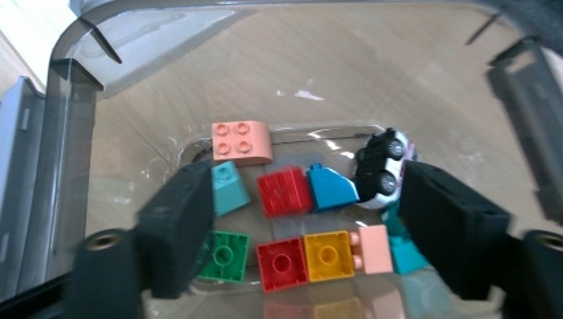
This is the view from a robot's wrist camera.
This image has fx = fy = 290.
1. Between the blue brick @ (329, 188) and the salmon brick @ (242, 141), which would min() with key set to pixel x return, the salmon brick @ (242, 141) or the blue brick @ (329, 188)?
the salmon brick
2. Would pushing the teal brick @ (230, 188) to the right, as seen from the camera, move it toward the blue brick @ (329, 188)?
yes
